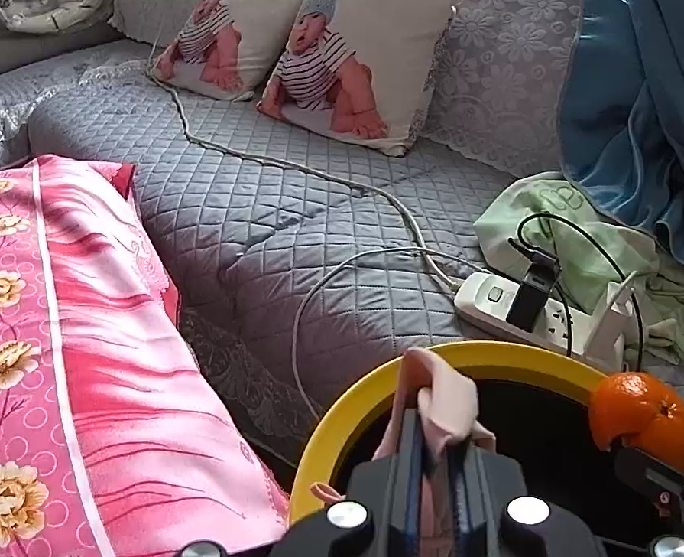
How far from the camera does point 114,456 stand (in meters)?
0.203

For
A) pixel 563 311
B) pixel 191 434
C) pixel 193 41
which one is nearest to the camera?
pixel 191 434

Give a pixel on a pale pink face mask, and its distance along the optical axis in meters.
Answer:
(445,399), 0.112 meters

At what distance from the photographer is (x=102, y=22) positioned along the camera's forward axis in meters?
1.631

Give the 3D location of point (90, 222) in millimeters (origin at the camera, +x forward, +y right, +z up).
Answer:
(368, -222, 51)

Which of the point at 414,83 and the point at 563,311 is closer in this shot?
the point at 563,311

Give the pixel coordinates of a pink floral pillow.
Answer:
(13, 360)

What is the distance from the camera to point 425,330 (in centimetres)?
47.0

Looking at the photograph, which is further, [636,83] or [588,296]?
[636,83]

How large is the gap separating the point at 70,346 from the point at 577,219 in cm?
58.1

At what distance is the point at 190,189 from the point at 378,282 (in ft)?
1.075

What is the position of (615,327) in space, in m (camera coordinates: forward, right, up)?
(0.398, 0.263, -0.046)

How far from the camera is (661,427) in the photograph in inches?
6.72

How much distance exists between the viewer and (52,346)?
0.814 feet

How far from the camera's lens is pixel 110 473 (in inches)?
7.63

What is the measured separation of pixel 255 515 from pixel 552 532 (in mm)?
217

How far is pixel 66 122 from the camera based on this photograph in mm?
876

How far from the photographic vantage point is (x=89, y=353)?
0.852ft
